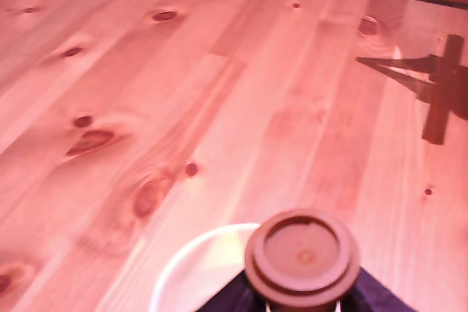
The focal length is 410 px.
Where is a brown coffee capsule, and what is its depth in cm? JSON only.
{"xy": [303, 260], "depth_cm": 10.5}
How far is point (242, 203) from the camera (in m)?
0.313
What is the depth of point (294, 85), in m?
0.405
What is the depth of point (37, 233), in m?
0.285
